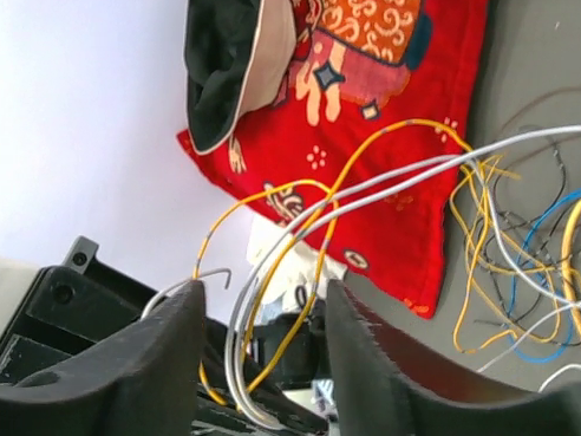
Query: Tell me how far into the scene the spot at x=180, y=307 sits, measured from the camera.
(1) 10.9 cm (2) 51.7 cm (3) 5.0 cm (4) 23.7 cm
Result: (1) 10.9 cm
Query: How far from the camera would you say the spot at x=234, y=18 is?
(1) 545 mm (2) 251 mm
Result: (1) 545 mm
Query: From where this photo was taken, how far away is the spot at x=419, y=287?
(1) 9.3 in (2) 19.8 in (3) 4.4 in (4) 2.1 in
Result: (2) 19.8 in
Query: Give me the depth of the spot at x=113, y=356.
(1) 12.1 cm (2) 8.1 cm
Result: (2) 8.1 cm
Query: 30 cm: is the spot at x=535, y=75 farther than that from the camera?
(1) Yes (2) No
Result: (1) Yes
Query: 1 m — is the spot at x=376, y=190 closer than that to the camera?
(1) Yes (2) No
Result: (1) Yes
